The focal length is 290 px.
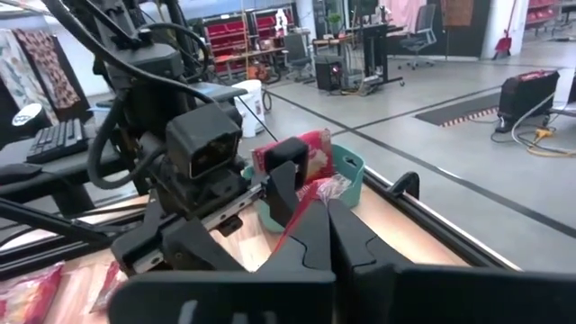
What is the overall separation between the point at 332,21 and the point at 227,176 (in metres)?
5.148

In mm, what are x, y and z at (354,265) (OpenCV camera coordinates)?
(13, 22, 63)

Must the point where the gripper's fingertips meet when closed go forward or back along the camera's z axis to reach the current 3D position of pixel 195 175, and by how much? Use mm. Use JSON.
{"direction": "forward", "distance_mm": 116}

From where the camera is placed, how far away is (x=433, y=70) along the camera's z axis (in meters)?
5.016

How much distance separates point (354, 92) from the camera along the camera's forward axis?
15.065 feet

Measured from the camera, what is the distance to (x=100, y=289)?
426 millimetres

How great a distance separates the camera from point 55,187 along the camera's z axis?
735 mm

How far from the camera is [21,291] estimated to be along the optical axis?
0.425 metres

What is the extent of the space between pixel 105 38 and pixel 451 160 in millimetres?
2488

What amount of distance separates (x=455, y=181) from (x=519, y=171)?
17.74 inches

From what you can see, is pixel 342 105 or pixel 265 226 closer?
pixel 265 226

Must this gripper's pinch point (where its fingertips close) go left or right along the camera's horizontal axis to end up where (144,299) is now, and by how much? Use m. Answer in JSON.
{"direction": "left", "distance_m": 0.028}

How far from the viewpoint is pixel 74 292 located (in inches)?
16.98

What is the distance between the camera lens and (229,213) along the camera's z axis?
9.95 inches

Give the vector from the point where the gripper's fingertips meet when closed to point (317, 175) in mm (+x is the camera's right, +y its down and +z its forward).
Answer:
(38, 4, 465)

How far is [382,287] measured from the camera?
4.9 centimetres

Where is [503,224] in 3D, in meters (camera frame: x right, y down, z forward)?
(1.154, 0.334, 1.584)

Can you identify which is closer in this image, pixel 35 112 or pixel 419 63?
pixel 35 112

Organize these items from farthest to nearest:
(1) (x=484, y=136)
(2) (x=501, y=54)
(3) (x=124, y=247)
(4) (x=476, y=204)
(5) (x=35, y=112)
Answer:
(2) (x=501, y=54), (1) (x=484, y=136), (4) (x=476, y=204), (5) (x=35, y=112), (3) (x=124, y=247)

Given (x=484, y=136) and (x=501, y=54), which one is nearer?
(x=484, y=136)

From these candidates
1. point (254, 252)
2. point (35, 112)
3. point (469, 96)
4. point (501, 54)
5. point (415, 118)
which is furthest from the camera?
point (501, 54)

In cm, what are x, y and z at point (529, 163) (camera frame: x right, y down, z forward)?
(171.2, -0.1, 208.9)

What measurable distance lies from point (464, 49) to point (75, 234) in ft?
20.102

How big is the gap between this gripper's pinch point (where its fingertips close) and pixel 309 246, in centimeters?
4.0

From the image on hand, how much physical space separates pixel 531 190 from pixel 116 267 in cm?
222.7

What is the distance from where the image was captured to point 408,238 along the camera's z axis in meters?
0.434

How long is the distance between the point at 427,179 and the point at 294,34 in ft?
12.691
